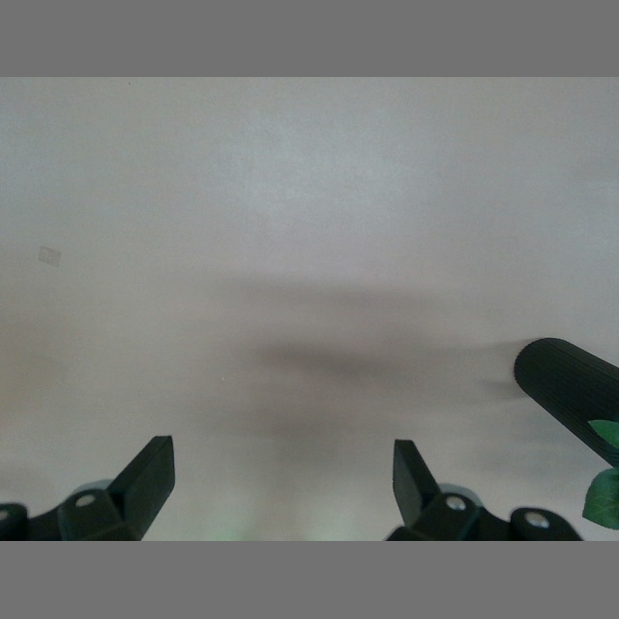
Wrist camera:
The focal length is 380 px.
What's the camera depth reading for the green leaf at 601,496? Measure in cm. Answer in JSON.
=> {"answer_cm": 31.8}
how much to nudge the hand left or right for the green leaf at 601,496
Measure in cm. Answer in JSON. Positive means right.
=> {"right_cm": 26.0}
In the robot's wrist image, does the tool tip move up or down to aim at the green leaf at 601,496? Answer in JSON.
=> {"answer": "down"}
